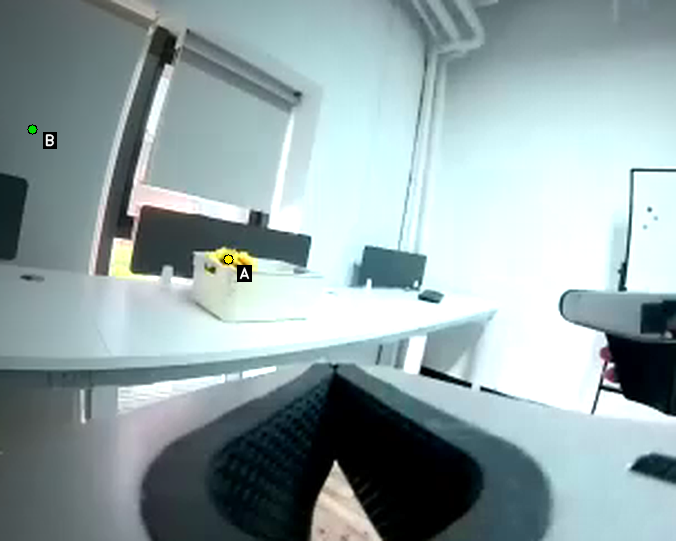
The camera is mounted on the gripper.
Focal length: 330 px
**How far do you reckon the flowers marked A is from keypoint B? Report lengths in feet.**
around 2.6 ft

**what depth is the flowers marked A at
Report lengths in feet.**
around 3.0 ft

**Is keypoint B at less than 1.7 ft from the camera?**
no

